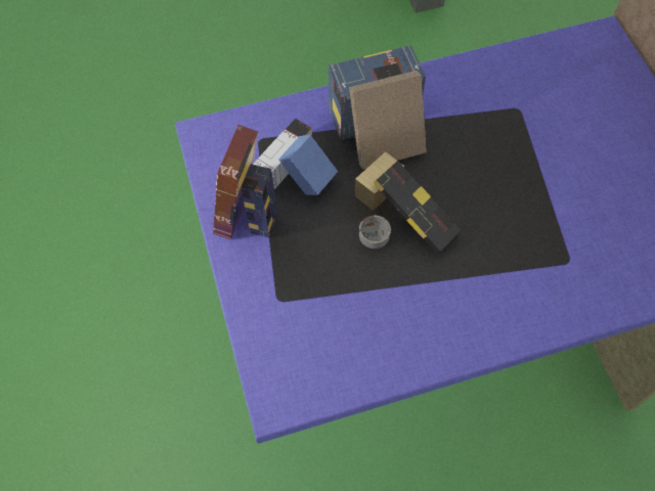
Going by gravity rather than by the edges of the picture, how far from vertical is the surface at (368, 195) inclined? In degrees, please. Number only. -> 1
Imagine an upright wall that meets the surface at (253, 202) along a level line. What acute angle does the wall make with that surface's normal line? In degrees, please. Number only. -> 90
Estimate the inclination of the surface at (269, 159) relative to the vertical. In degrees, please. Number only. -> 90
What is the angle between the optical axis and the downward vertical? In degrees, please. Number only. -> 28
